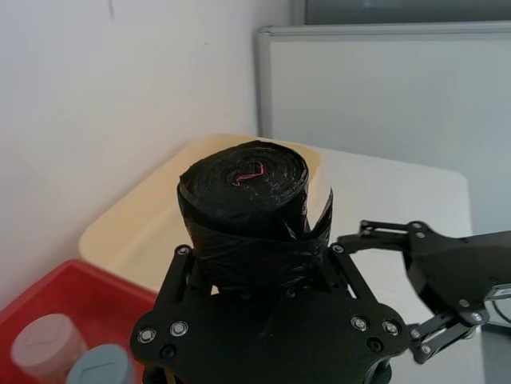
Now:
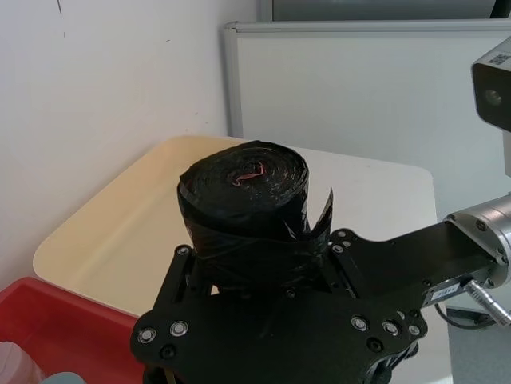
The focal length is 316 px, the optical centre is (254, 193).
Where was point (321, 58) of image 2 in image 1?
[353, 59]
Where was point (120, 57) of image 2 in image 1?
[161, 58]
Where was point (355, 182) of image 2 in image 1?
[386, 184]
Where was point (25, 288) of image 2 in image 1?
[72, 269]
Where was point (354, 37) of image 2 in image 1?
[388, 38]
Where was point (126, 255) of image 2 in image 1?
[161, 245]
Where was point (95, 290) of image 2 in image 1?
[133, 274]
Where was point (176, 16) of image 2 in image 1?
[213, 20]
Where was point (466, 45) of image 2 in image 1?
out of view
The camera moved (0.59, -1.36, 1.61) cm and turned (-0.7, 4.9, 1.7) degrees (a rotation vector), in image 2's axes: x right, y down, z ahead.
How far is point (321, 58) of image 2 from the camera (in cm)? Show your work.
Same point in image 1: (353, 59)
Lens distortion: small
With the camera's turn undone = (353, 59) rotated by (0.7, -4.9, -1.7) degrees = (321, 55)
Shift in y = 55 − 58 = -3 px, too small to triangulate
Depth by eye ≈ 82.5 cm
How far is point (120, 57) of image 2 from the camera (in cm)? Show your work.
Same point in image 1: (161, 58)
Lens distortion: small
With the camera's turn undone = (161, 58) rotated by (0.7, -4.9, -1.7) degrees = (126, 53)
Shift in x = 126 − 120 = 6 px, too small to triangulate
Depth by eye ≈ 52.2 cm
